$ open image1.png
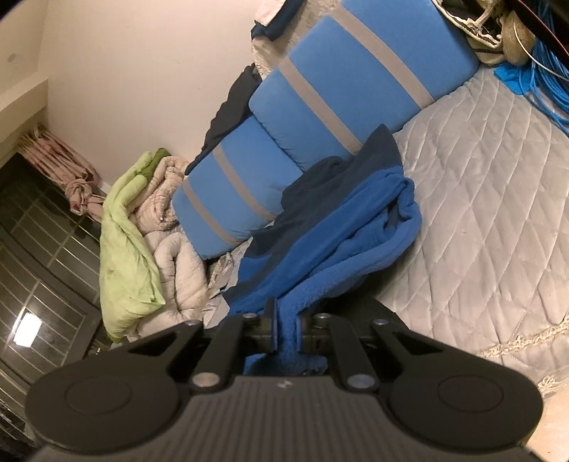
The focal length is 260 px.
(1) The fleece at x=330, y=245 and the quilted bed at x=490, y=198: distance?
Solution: 0.270 m
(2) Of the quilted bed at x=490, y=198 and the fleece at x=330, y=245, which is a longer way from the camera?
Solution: the fleece
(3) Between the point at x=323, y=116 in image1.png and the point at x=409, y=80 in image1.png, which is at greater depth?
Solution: the point at x=323, y=116 in image1.png
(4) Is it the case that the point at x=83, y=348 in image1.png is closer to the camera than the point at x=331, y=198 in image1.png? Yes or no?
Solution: no
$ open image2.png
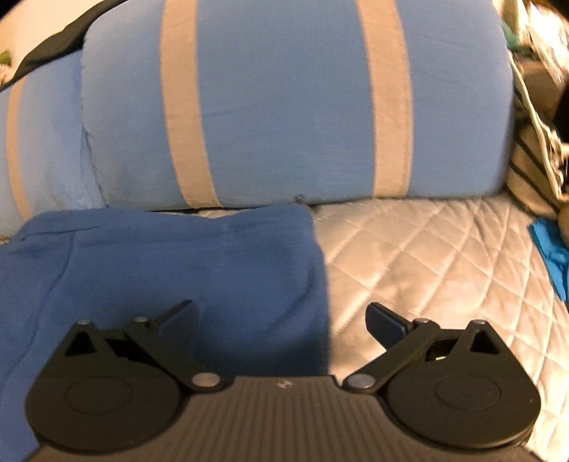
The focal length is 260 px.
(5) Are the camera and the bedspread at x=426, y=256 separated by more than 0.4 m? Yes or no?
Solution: no
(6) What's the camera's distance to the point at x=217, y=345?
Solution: 0.156 m
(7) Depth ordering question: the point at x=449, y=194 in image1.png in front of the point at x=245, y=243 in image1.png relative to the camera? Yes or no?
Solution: yes
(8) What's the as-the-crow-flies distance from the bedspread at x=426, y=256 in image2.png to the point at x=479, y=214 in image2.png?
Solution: 0.121 m
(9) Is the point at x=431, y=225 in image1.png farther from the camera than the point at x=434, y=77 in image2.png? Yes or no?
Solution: yes
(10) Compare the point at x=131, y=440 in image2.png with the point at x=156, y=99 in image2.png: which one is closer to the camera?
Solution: the point at x=131, y=440 in image2.png
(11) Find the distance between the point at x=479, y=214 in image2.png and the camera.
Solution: 0.249 m
